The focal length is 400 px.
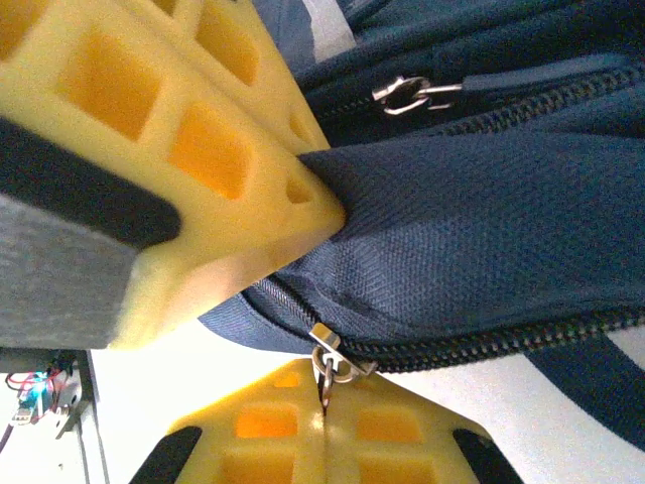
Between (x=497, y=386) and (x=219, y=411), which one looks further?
(x=497, y=386)

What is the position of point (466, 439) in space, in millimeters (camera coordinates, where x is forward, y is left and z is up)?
(61, -23, -30)

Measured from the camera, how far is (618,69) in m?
0.07

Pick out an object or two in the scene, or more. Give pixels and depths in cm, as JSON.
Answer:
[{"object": "bag", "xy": [485, 243], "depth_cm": 5.3}]

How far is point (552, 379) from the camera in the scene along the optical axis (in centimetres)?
13.8

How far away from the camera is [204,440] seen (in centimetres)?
6.0

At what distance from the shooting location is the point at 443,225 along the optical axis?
0.06 meters

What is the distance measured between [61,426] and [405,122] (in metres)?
0.45

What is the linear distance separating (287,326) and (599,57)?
79 millimetres

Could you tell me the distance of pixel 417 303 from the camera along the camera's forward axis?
6.0 cm

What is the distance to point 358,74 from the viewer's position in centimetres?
8.5

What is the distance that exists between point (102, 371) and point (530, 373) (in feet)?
1.24

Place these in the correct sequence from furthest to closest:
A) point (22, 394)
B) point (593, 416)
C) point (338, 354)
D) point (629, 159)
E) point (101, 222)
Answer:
point (22, 394), point (593, 416), point (338, 354), point (629, 159), point (101, 222)

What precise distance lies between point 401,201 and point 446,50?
0.04 metres

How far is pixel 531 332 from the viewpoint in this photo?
0.06 metres

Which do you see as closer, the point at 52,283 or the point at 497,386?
the point at 52,283

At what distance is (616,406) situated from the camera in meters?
0.12

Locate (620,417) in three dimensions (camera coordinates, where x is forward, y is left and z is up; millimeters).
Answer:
(124, -95, -56)
